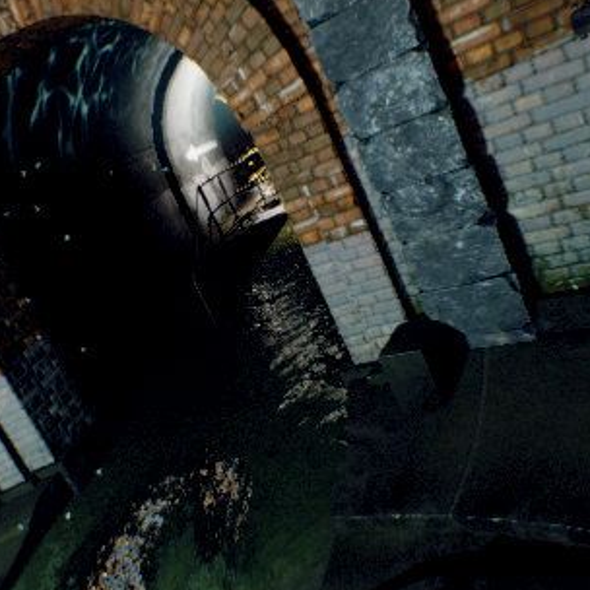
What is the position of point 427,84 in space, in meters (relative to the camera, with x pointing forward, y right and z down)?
(3.82, 0.78, -1.26)

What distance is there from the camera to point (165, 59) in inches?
472

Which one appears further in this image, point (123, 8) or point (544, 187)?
point (123, 8)

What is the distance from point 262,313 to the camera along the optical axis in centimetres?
1007

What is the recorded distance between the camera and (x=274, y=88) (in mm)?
4330

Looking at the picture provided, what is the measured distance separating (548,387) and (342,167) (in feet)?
6.41

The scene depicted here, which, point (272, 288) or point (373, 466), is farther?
point (272, 288)

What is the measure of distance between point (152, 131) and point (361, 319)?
921 centimetres

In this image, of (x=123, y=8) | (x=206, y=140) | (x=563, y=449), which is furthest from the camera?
(x=206, y=140)

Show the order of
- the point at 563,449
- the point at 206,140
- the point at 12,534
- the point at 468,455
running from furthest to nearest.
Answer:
the point at 206,140, the point at 12,534, the point at 468,455, the point at 563,449

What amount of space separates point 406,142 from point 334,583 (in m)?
2.70

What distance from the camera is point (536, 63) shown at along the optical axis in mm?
3653

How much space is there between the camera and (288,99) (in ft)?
14.2

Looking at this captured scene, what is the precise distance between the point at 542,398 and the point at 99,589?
3.60m

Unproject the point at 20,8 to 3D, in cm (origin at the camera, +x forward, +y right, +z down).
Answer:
(478, -220, -229)

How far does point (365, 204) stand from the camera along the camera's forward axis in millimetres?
4583

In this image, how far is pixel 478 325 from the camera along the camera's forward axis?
173 inches

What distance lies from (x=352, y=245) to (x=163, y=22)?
2176mm

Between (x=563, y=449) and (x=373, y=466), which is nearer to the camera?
(x=563, y=449)

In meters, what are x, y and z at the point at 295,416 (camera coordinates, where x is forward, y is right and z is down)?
(6.20, -0.01, 1.20)

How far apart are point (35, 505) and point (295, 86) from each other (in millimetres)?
4359

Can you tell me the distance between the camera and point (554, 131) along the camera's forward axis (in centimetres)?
378

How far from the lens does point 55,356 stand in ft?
21.8
